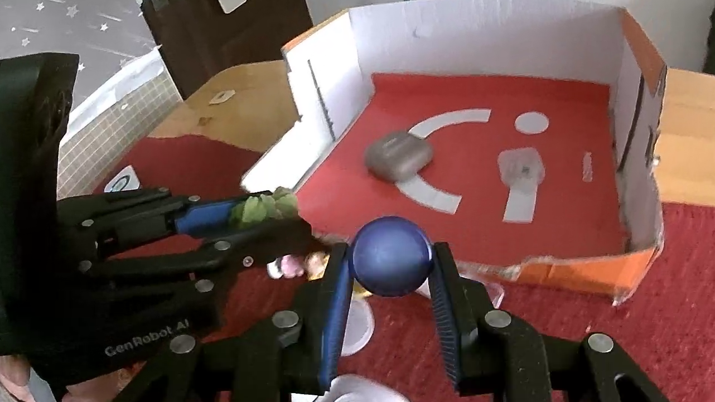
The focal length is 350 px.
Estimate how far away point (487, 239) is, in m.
0.217
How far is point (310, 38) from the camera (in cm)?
29.3
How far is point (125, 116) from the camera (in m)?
0.859
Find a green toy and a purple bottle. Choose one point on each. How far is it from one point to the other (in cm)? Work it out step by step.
Green toy: at (263, 208), depth ≈ 16.4 cm
Purple bottle: at (391, 256), depth ≈ 10.7 cm
Gap across the image ≈ 6.4 cm
Depth gap = 16.4 - 10.7 = 5.7 cm
Straight-line distance = sqrt(gap across the image^2 + depth gap^2) = sqrt(6.4^2 + 5.7^2) = 8.6 cm
